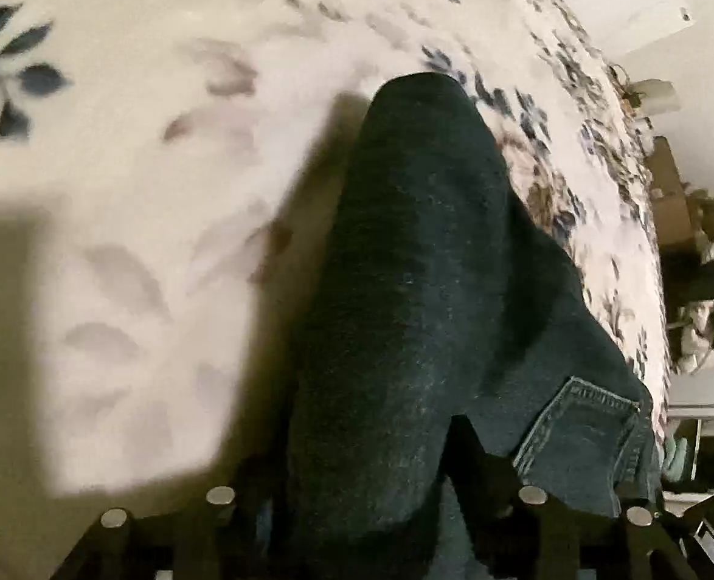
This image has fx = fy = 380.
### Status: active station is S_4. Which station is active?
The active station is S_4.

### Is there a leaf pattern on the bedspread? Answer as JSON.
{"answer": "yes"}

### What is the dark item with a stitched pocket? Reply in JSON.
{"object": "jeans"}

### which one is more distant the dark blue denim pants located at column 416, row 303 or point column 214, row 523
Format: JSON
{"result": "dark blue denim pants located at column 416, row 303"}

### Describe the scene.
A pair of dark denim jeans lies folded on a pale bedspread with a floral and leaf pattern. The dark jaws of a gripper show along the bottom edge. Boxes and other clutter are visible in the background on the right.

### Please give distance of the dark blue denim pants located at column 416, row 303 from point column 214, row 523. I need it in inches. No need to be exact. Format: JSON
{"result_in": 3}

